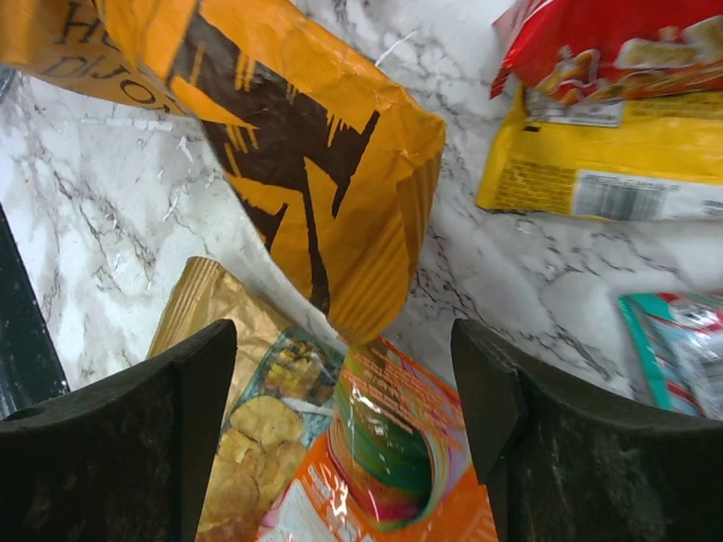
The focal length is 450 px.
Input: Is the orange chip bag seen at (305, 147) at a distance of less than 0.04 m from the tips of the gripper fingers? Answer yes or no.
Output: no
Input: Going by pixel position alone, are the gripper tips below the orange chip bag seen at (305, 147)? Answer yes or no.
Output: yes
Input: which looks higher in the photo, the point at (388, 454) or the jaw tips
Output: the jaw tips
